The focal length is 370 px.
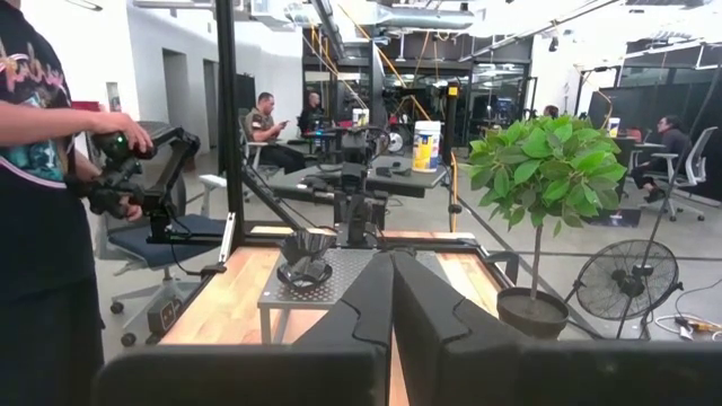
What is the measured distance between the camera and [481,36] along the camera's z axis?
5.611 m

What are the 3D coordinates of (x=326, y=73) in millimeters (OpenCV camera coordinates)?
(-483, -2078, 5764)

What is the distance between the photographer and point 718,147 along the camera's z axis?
4.448 metres

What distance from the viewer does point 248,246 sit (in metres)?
1.083

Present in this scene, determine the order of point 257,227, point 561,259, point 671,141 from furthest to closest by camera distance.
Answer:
point 671,141 → point 561,259 → point 257,227

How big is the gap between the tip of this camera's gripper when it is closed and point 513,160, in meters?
0.487

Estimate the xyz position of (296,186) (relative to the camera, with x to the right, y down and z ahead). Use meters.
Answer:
(-0.255, -0.079, 1.532)

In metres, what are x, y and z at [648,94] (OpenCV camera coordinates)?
(3.475, -1.332, 4.325)

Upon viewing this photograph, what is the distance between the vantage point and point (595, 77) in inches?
200.01

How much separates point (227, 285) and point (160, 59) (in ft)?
18.725

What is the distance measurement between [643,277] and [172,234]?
2341 mm

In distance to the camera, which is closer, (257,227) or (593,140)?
(593,140)

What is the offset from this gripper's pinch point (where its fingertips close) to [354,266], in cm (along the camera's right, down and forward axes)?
(-1.5, 9.5, 57.0)

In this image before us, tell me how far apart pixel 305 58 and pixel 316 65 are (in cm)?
21.1

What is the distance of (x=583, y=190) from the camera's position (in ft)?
1.582

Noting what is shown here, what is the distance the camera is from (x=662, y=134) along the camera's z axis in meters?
4.230

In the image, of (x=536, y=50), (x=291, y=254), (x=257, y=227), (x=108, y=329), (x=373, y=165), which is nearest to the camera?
(x=291, y=254)

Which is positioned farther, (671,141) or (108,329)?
(671,141)

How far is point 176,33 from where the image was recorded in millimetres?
5584

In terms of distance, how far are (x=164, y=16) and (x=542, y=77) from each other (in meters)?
5.657

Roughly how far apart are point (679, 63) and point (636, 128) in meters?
1.407

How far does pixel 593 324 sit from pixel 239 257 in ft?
7.048

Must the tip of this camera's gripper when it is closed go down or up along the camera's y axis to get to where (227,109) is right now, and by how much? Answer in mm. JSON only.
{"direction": "up", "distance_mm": 278}

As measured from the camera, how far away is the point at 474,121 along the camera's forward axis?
5850mm

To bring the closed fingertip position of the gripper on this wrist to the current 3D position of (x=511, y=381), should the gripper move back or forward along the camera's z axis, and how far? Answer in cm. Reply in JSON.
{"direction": "back", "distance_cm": 6.8}

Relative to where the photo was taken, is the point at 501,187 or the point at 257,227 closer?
the point at 501,187

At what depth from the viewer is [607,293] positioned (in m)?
2.040
